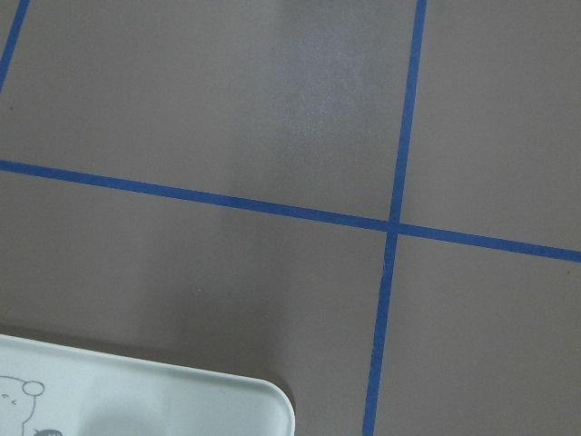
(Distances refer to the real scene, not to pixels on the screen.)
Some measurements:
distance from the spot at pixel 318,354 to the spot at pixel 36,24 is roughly 428 mm
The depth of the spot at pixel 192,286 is 382 mm.
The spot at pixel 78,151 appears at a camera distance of 402 mm.
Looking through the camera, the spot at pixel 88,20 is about 424 mm away.
